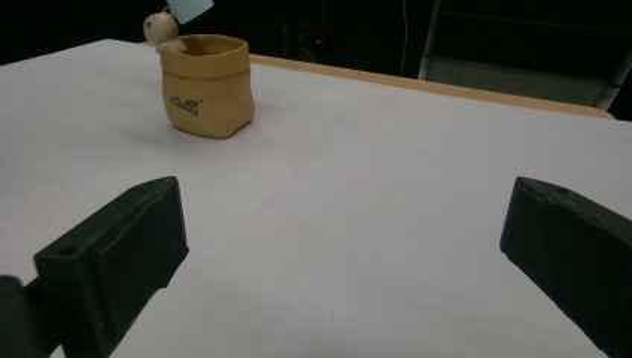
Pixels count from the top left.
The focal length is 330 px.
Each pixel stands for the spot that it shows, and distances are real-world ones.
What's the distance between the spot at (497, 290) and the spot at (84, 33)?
roughly 143.3 cm
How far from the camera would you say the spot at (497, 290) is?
roughly 17.3 cm
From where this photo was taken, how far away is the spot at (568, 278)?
roughly 7.0 cm
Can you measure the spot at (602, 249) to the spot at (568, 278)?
roughly 1.1 cm
